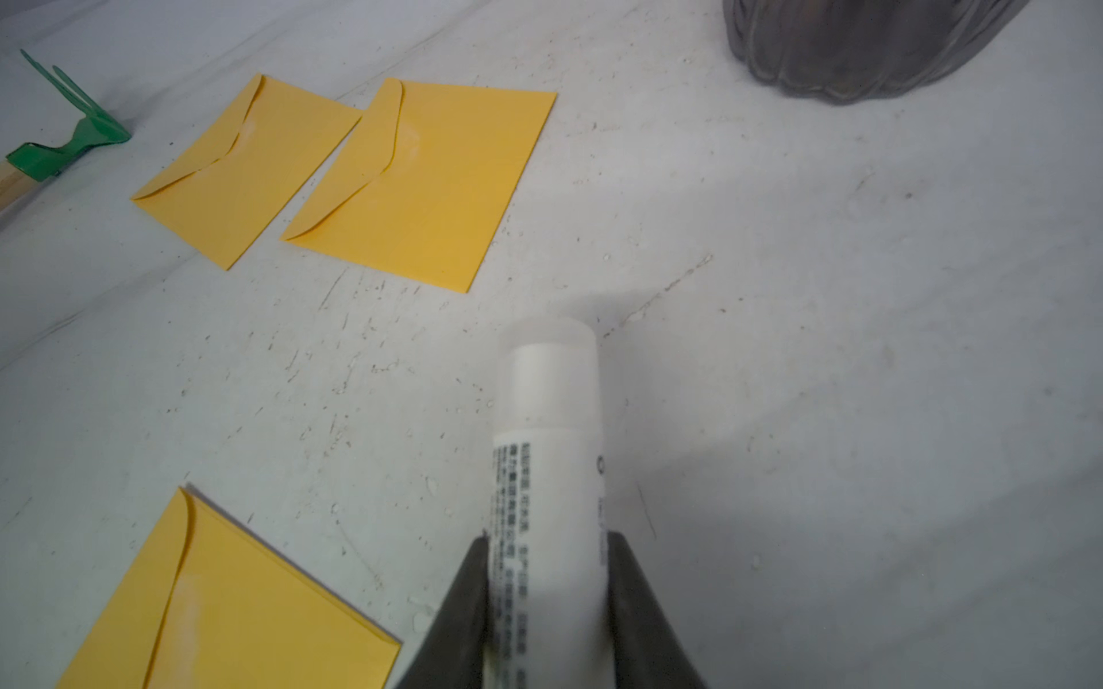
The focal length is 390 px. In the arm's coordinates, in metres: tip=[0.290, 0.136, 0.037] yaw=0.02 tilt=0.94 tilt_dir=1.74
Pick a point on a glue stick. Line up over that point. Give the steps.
Glue stick: at (546, 454)
Spot straight below the gripper: (547, 557)
Gap right in the image ≈ 0.005 m
Gap up in the image ≈ 0.018 m
Image right, in the arm's axes = (cos(yaw), sin(yaw)) = (cos(0.02), sin(0.02)) = (1.000, 0.020)
Image up, in the arm's axes = (-sin(yaw), cos(yaw)) = (-0.020, 1.000)
Move = gap right * image right + gap up * image up = 0.005 * (1.000, 0.020) + 0.018 * (-0.020, 1.000) = (0.005, 0.018) m
New position = tip + move = (0.290, 0.136) + (0.005, 0.018) = (0.295, 0.154) m
Length of the move = sqrt(0.005^2 + 0.018^2) = 0.019 m
Lined up before moving (within 0.02 m)? 0.019 < 0.02, so yes
